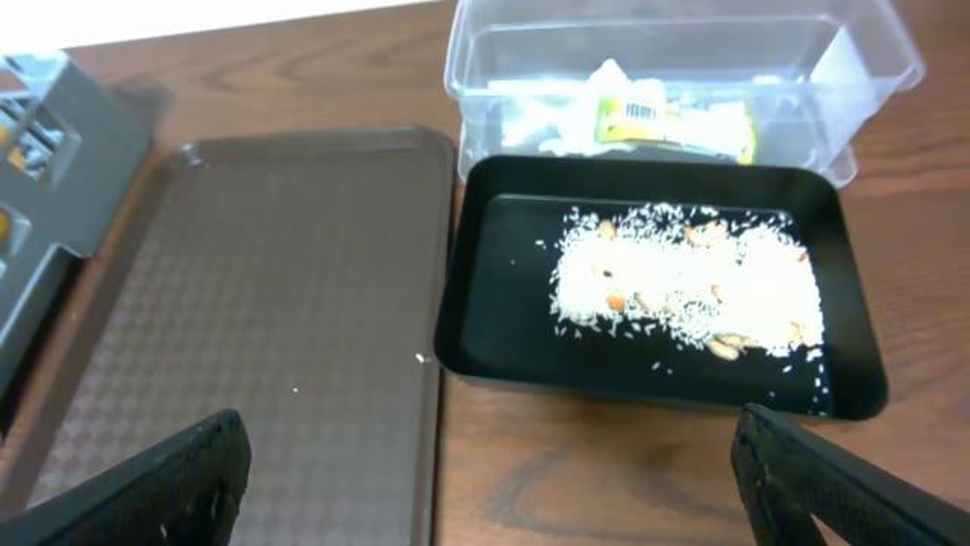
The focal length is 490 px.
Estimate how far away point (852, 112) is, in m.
0.34
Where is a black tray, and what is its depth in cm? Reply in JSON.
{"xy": [496, 342], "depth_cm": 36.0}
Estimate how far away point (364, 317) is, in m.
0.38
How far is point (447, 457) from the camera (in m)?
0.33
